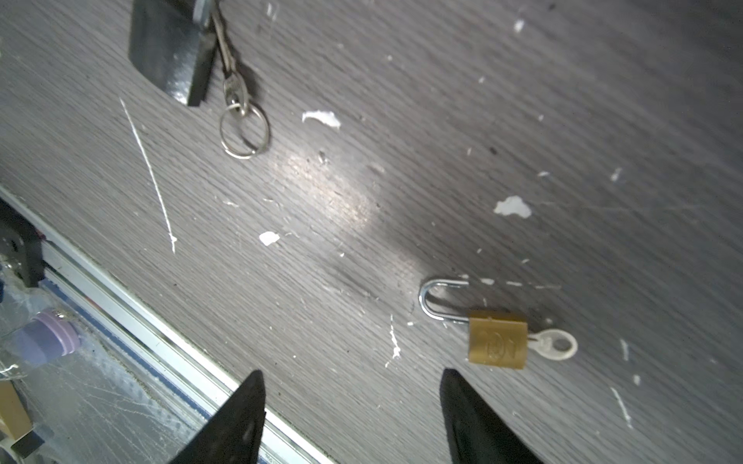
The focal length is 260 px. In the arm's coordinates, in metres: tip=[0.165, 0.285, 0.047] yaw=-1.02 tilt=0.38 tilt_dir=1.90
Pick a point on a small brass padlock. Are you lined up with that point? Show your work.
Small brass padlock: pixel (497, 339)
Where the gripper would land: (379, 318)
Error right in the picture ≈ 0.049 m
Error up in the picture ≈ 0.009 m, after correcting for the viewing angle (in raw pixels, the point is below the landing spot)
Picture right, in the arm's axes = (cos(yaw), sin(yaw)) = (cos(-1.02), sin(-1.02)) = (0.523, -0.852)
Picture up, in the arm's axes = (-sin(yaw), cos(yaw)) = (0.852, 0.523)
Move = error right × picture right + error up × picture up = 0.049 × (0.523, -0.852) + 0.009 × (0.852, 0.523) = (0.033, -0.037) m
Target = tip + move = (0.165, 0.285) + (0.033, -0.037) = (0.198, 0.248) m
Length of the move = √(0.033² + (-0.037)²) = 0.050 m
Lined up (within 0.02 m)? 0.050 ≥ 0.02, so no
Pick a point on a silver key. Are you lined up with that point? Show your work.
Silver key: pixel (552, 344)
Where the gripper would land: (379, 318)
Error right in the picture ≈ 0.071 m
Error up in the picture ≈ 0.006 m, after correcting for the viewing angle (in raw pixels, the point is below the landing spot)
Picture right, in the arm's axes = (cos(yaw), sin(yaw)) = (cos(-1.02), sin(-1.02)) = (0.523, -0.852)
Picture up, in the arm's axes = (-sin(yaw), cos(yaw)) = (0.852, 0.523)
Move = error right × picture right + error up × picture up = 0.071 × (0.523, -0.852) + 0.006 × (0.852, 0.523) = (0.042, -0.057) m
Target = tip + move = (0.165, 0.285) + (0.042, -0.057) = (0.207, 0.228) m
Length of the move = √(0.042² + (-0.057)²) = 0.071 m
Lined up (within 0.02 m)? 0.071 ≥ 0.02, so no
